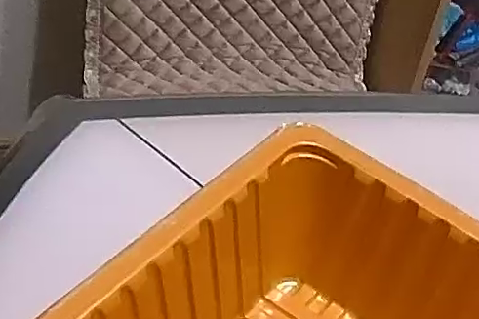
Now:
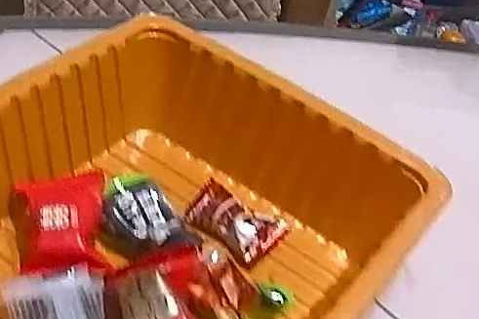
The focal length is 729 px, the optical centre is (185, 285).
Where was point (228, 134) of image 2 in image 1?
[405, 294]
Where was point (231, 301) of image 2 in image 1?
out of view
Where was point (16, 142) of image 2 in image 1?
out of view
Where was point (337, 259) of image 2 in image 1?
out of view
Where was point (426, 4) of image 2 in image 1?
out of view
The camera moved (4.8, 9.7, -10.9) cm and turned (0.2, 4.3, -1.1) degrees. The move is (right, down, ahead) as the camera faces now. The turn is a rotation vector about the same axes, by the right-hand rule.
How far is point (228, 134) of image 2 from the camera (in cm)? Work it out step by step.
Same point in image 1: (405, 294)
Lens distortion: too large to triangulate
Depth by eye: about 43.0 cm
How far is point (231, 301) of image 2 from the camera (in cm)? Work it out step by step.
Same point in image 1: out of view, so can't triangulate
Depth by eye: about 35.4 cm
